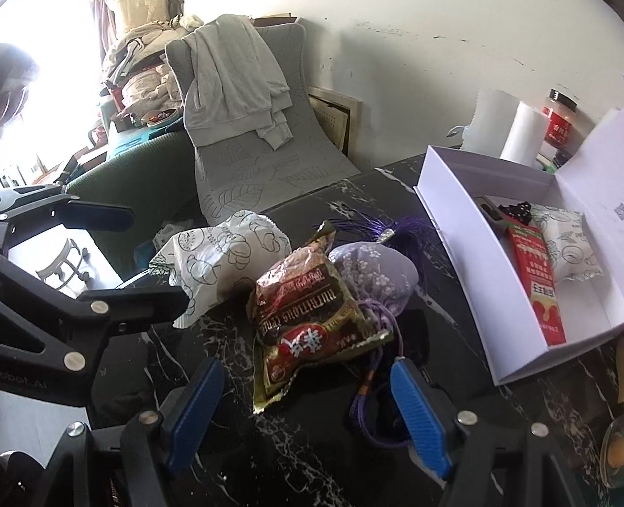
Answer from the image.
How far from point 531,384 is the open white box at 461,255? around 12.5 cm
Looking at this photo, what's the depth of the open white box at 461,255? around 21.1 cm
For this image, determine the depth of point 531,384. around 14.7 cm
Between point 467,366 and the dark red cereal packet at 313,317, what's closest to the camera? the dark red cereal packet at 313,317
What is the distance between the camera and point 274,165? around 80.6 cm
